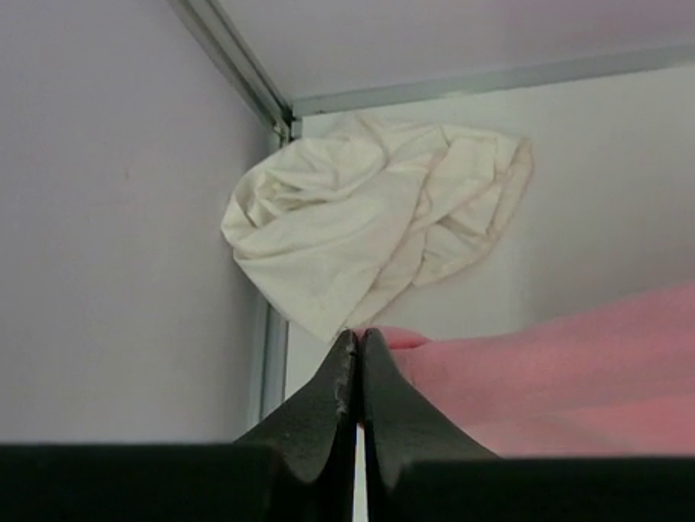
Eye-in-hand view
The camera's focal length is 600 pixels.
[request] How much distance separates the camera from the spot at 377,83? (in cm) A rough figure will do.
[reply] The range from the camera to the spot at 377,83 is 72 cm.
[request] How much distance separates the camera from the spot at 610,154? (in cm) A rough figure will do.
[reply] The range from the camera to the spot at 610,154 is 60 cm.
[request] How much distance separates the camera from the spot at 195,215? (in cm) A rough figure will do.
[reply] The range from the camera to the spot at 195,215 is 59 cm.
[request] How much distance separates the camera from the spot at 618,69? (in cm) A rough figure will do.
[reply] The range from the camera to the spot at 618,69 is 63 cm.
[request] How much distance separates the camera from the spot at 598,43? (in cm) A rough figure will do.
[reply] The range from the camera to the spot at 598,43 is 63 cm.
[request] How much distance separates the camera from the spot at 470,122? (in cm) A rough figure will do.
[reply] The range from the camera to the spot at 470,122 is 66 cm.
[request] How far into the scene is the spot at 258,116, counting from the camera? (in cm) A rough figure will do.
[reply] In camera coordinates, the spot at 258,116 has a depth of 74 cm.
